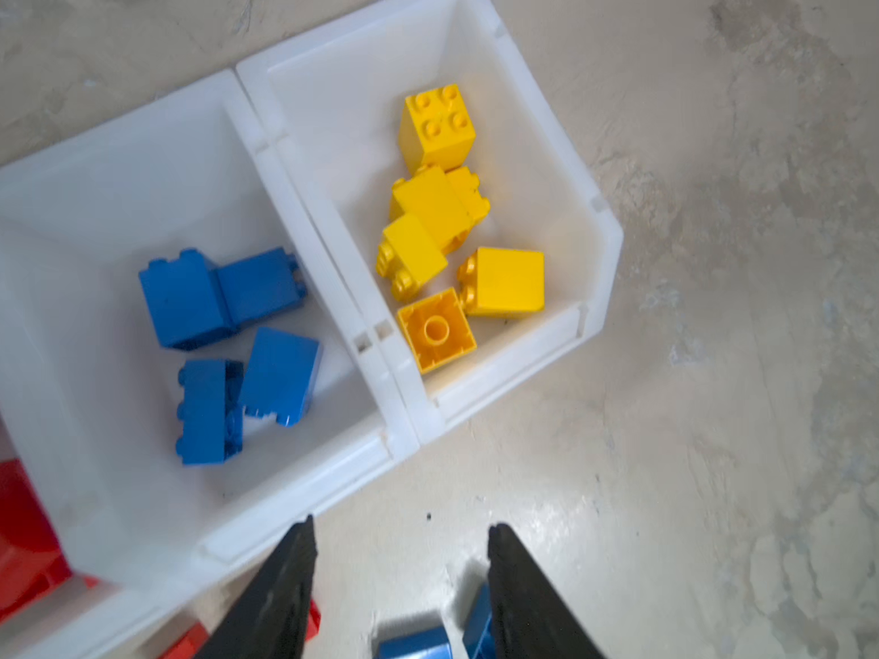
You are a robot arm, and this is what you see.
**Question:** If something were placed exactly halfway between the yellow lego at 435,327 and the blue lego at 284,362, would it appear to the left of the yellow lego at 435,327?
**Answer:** Yes

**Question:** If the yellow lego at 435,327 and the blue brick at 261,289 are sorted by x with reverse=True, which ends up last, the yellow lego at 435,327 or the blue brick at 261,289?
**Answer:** The blue brick

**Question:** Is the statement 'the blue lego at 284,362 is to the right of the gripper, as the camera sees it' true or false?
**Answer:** False

